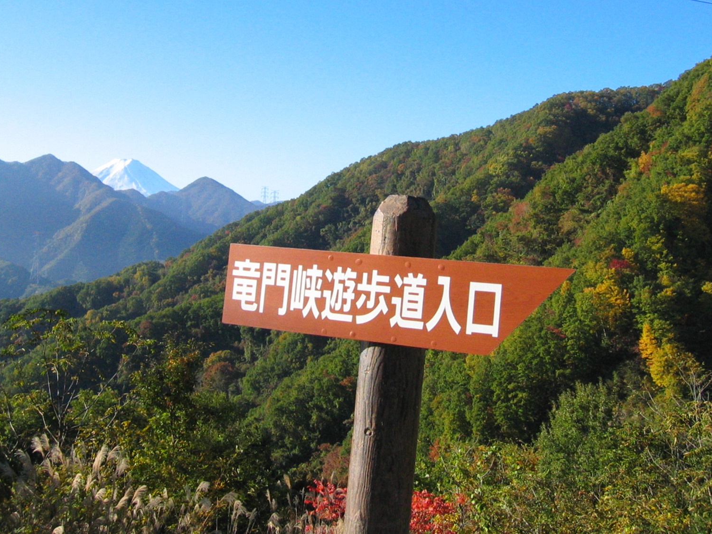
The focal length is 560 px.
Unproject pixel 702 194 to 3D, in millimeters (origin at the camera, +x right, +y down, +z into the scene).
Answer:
(18052, -3793, 30303)

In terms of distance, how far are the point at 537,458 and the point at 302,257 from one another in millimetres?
14985

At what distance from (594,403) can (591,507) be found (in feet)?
47.4

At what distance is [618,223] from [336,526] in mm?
30791

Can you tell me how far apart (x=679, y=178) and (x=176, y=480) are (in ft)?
110

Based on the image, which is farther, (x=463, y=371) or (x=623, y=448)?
(x=463, y=371)

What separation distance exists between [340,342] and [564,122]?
3954 cm

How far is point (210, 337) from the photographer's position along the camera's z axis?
52.6 metres

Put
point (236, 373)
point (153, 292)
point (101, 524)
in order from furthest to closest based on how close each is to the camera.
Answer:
1. point (153, 292)
2. point (236, 373)
3. point (101, 524)

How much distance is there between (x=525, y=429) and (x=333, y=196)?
169 ft

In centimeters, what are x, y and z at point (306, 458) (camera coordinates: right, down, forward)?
(-324, 1237, 3616)

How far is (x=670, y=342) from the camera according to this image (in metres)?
25.2

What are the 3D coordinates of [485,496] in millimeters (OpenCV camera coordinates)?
(1231, 2195, 5445)

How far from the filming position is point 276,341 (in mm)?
52830

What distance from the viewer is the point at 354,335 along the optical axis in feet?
6.10

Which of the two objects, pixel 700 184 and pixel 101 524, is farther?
pixel 700 184

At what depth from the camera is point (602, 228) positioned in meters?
31.5

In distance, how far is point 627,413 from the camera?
19.0m

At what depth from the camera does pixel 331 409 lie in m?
35.5

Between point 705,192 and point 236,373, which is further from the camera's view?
point 236,373

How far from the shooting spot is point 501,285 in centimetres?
172

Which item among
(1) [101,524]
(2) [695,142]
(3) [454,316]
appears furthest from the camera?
(2) [695,142]

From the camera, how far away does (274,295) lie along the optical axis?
79.8 inches
